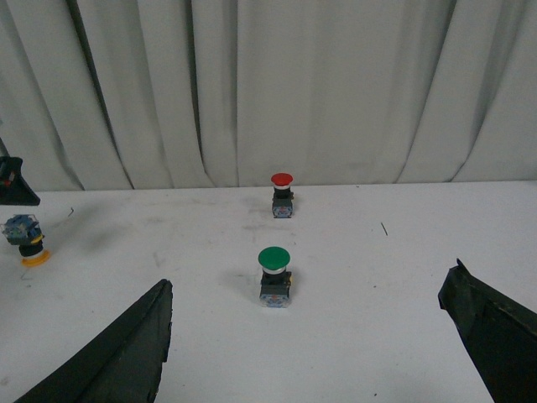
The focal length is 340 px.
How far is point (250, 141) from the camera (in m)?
0.64
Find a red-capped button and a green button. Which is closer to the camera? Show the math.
Red-capped button: pixel (280, 180), depth ≈ 57.5 cm
Green button: pixel (273, 258), depth ≈ 39.4 cm
Comparison: 39.4 < 57.5
Closer: green button
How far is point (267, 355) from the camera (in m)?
0.37
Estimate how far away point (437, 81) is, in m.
0.56
